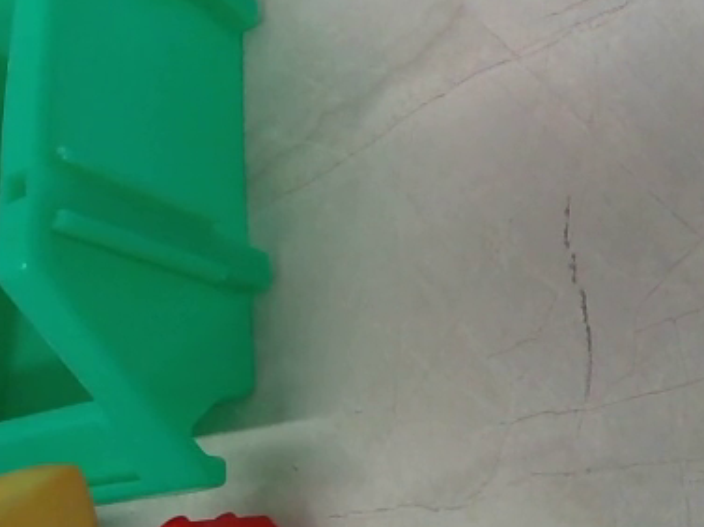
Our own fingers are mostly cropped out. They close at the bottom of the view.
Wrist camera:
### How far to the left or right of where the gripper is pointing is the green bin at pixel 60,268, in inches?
Left: 3.0 in

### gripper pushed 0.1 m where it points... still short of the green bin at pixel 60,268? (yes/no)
No

